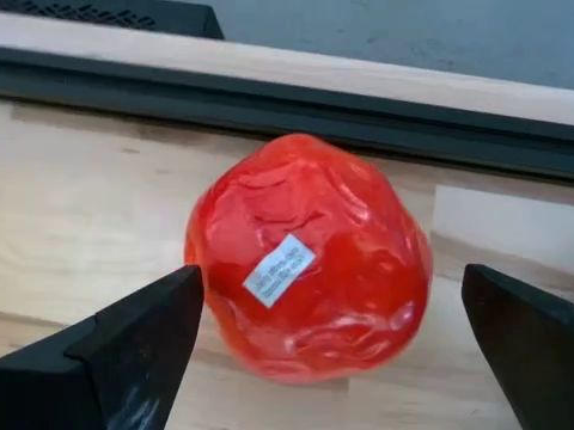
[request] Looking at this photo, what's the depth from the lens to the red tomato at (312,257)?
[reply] 10.5cm.
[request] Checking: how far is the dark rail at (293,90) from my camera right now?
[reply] 16.2cm.
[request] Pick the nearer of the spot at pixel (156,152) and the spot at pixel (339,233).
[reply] The spot at pixel (339,233).
